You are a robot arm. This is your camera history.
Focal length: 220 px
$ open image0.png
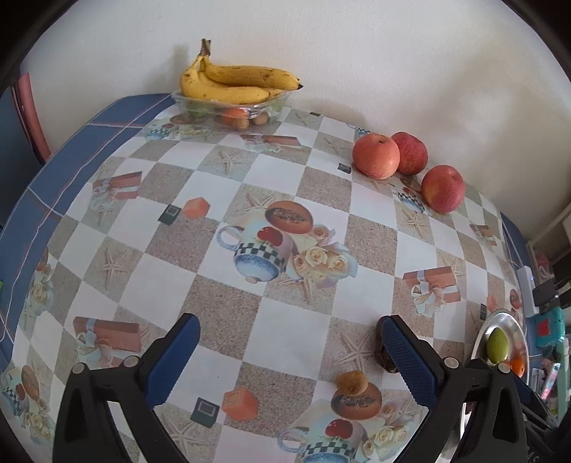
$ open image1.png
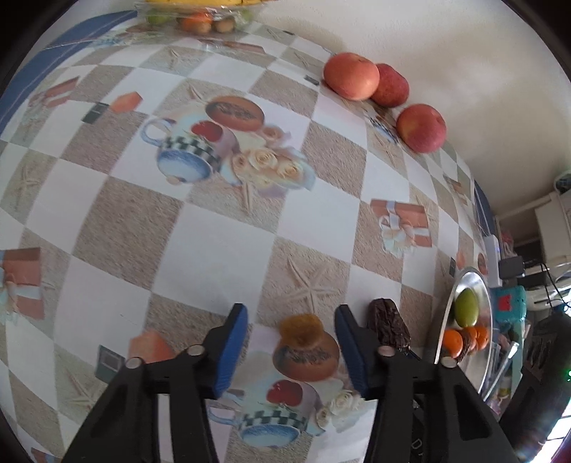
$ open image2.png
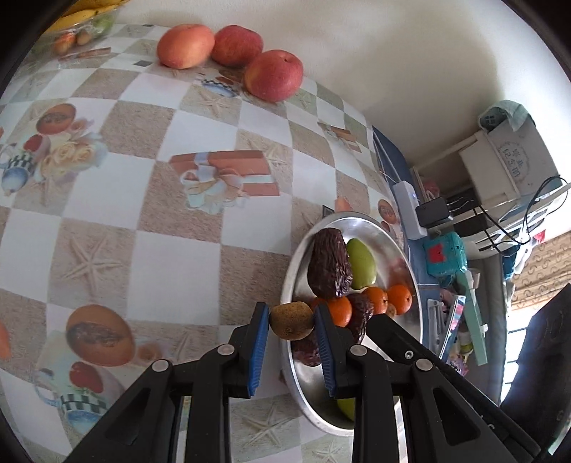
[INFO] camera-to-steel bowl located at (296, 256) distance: 16.1 cm
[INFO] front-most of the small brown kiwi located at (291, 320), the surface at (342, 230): the small brown kiwi located at (291, 320)
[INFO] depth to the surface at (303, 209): 22.2 cm
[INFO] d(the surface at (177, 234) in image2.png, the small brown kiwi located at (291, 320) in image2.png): 10.2 cm
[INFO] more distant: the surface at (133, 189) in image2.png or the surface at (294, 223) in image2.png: the surface at (294, 223) in image2.png
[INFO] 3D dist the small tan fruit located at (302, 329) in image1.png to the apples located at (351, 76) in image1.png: 27.0 cm
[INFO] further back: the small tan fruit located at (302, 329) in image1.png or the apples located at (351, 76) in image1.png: the apples
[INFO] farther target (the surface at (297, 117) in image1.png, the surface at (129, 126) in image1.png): the surface at (297, 117) in image1.png
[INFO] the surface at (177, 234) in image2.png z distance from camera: 14.6 cm
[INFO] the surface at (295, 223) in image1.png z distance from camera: 16.0 cm
